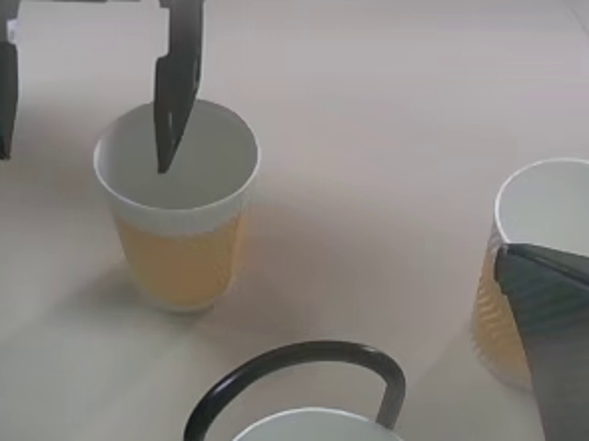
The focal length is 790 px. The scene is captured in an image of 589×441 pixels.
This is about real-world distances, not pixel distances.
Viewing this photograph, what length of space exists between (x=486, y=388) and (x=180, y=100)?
0.611 ft

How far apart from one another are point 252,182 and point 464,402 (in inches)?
5.31

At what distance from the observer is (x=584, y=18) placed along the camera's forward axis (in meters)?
0.576

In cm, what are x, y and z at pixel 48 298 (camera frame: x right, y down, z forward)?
(-12.2, 3.9, 38.0)

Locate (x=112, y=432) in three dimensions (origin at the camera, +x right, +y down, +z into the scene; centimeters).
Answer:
(-7.9, 9.3, 33.8)

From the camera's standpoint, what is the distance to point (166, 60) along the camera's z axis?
310 mm

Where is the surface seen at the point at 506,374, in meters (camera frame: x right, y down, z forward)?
(0.093, 0.069, 0.374)

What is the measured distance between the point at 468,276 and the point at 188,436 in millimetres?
216

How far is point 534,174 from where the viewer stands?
0.346 m

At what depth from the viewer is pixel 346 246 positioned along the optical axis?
1.364ft

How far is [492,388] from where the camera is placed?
0.369m

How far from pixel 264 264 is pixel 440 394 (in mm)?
104

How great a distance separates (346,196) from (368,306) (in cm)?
7.2

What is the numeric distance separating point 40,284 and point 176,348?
0.257ft

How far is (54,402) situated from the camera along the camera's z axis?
34.5 centimetres

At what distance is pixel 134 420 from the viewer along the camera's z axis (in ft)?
1.125

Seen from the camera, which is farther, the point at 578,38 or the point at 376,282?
the point at 578,38

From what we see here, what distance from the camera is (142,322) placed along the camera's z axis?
37.7 centimetres

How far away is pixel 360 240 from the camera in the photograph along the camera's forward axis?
42.0cm
